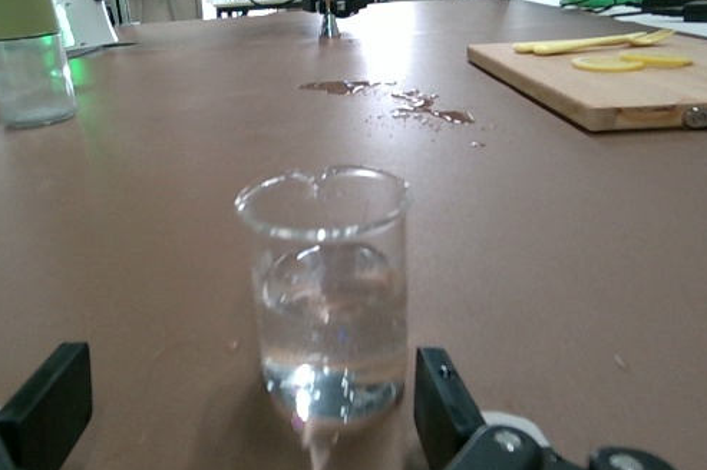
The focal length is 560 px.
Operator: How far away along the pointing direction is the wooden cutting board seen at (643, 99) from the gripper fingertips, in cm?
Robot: 22.6 centimeters forward.
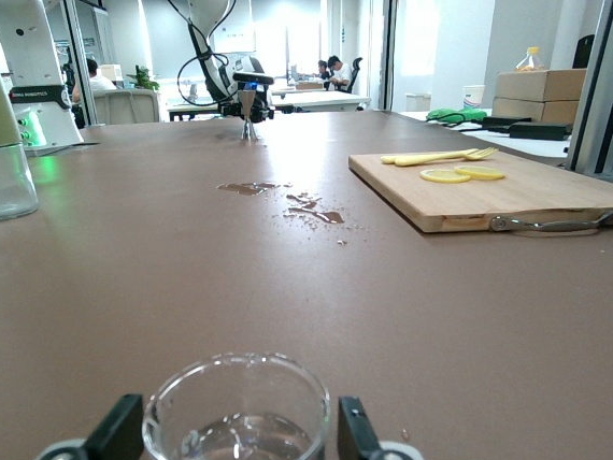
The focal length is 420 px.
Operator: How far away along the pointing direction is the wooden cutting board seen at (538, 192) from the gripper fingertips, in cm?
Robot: 27.5 centimeters forward.
